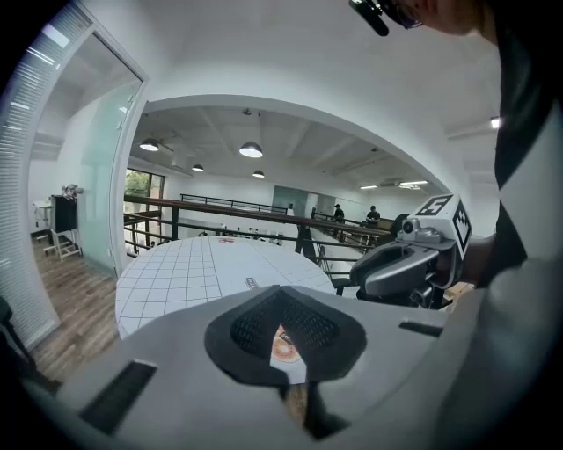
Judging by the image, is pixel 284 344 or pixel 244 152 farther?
pixel 244 152

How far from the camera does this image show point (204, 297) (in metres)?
0.381

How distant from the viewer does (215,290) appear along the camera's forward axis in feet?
1.404

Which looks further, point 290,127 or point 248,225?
point 248,225

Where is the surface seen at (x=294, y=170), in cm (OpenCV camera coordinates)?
(73.5, -265.3, 656.6)

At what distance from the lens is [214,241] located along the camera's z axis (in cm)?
91.0

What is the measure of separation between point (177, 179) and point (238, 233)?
6.807 meters

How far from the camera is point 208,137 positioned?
4060 millimetres

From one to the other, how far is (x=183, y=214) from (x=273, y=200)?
4620mm

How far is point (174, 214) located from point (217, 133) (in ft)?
13.191

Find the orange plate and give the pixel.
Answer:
(283, 344)

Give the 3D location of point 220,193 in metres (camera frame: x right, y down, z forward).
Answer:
(-2.992, -1.380, 6.246)

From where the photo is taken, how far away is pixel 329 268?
185.89 inches

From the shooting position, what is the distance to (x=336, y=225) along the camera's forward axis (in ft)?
4.548

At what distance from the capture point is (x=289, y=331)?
86 millimetres

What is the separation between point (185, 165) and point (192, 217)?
2.716 m

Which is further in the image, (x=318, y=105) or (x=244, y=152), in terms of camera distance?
(x=244, y=152)

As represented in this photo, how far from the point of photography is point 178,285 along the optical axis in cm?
39.4
